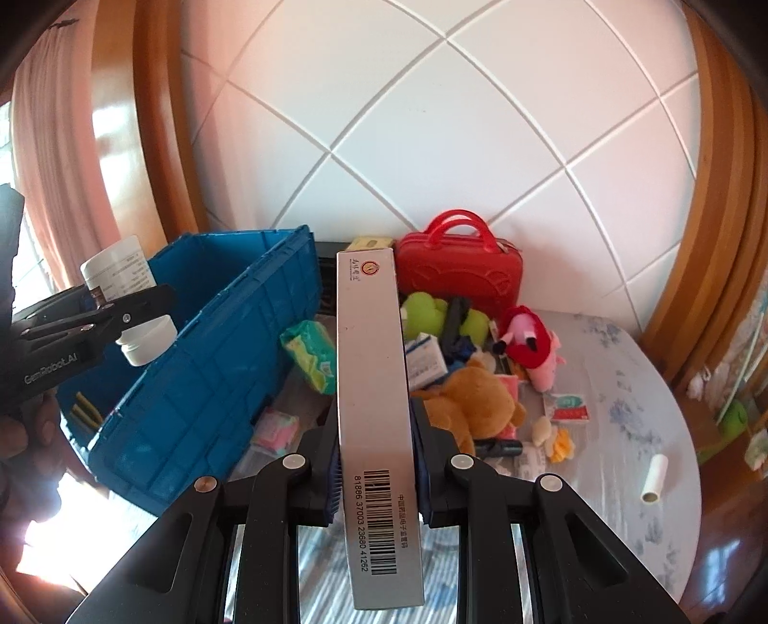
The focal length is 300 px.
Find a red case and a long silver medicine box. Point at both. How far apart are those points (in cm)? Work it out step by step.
Red case: pixel (461, 274), depth ≈ 60.9 cm
Long silver medicine box: pixel (372, 384), depth ≈ 9.6 cm
Difference across the image ≈ 22.9 cm
Depth difference = 60.9 - 9.6 = 51.3 cm
Distance = sqrt(difference across the image^2 + depth difference^2) = sqrt(22.9^2 + 51.3^2) = 56.2 cm
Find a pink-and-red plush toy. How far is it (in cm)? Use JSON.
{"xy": [531, 343], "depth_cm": 48.3}
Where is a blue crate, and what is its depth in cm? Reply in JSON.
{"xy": [207, 346], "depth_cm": 35.1}
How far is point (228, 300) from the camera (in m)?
0.400
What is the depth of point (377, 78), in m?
0.509
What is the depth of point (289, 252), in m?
0.527
